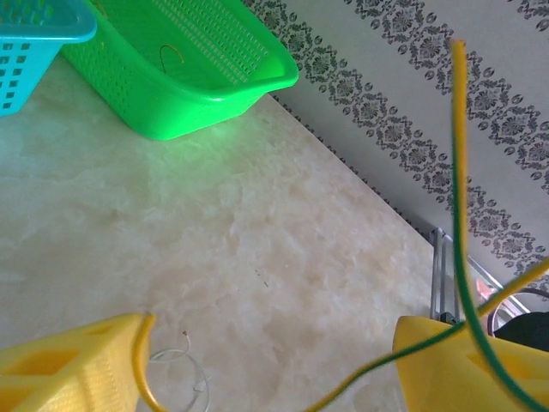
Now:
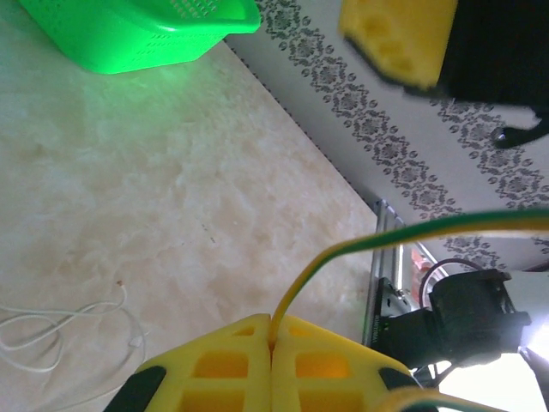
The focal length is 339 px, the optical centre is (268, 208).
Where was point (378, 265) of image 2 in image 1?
[439, 299]
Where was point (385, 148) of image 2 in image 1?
[435, 176]
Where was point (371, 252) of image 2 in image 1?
[429, 286]
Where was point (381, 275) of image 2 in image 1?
[442, 310]
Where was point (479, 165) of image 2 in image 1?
[544, 185]
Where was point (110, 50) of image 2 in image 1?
[168, 121]
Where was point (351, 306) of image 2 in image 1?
hidden
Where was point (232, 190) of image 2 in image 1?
[282, 234]
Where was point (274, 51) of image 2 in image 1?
[314, 93]
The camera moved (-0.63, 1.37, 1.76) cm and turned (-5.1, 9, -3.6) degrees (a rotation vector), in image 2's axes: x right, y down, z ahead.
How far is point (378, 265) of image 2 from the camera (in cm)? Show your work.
In image 1: (439, 299)
Lens distortion: small
With the camera's turn undone = (439, 299) rotated by (5.1, -9, 3.6) degrees = (369, 271)
Shift in x = 369 - 378 = -9 px, too small to triangulate
Depth by eye ~ 52.0 cm
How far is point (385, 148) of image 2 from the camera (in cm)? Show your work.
In image 1: (435, 176)
Lens distortion: small
With the camera's turn undone = (435, 176) rotated by (5.1, -9, 3.6) degrees = (377, 157)
Shift in y = 157 - 148 = 9 px, too small to triangulate
Depth by eye ~ 62.0 cm
